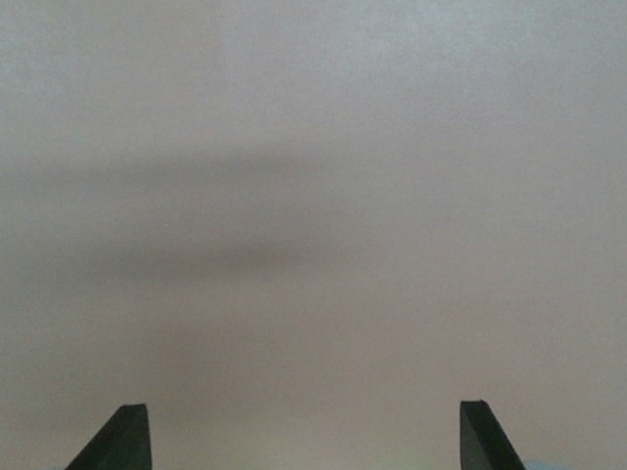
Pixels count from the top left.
(1) please estimate depth for the spot at pixel 190,150
(A) 0.593 m (B) 0.404 m (C) 0.276 m
Solution: (A) 0.593 m
(2) How far apart are the spot at pixel 520,113 and the spot at pixel 530,267 in real space, point to point?
(A) 0.182 m (B) 0.373 m (C) 1.570 m (D) 0.766 m
Solution: (A) 0.182 m
(3) How far back from the lens is the spot at pixel 104,141?
(A) 0.594 m (B) 1.286 m
Solution: (A) 0.594 m
(4) Estimate depth: the spot at pixel 530,267.
(A) 0.614 m (B) 0.358 m
Solution: (A) 0.614 m
